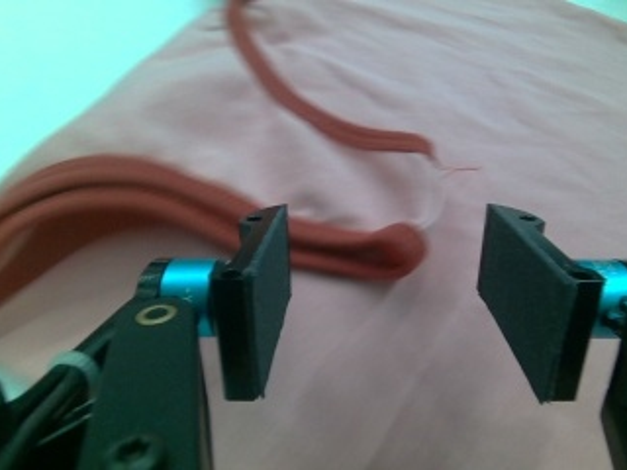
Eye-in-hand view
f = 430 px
Prompt: Checking: how far is the point at column 602, row 345 from my camera right now?
Response: Roughly 11.4 cm

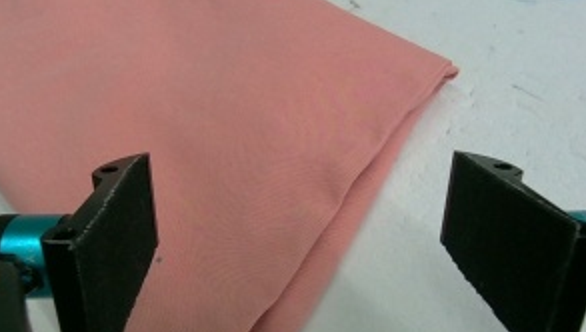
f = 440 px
Prompt: Checking: how far is the point at column 425, row 263 from my camera right now?
Response: Roughly 14.8 cm

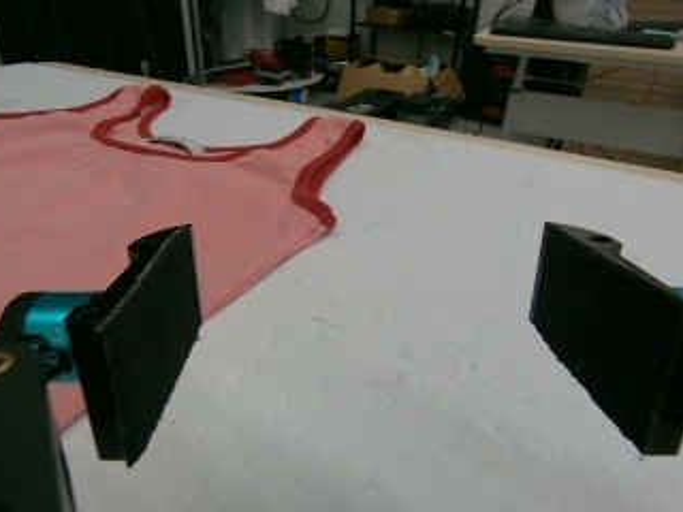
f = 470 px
Prompt: Checking: how far is the point at column 395, row 152 from my camera right now?
Response: Roughly 37.0 cm

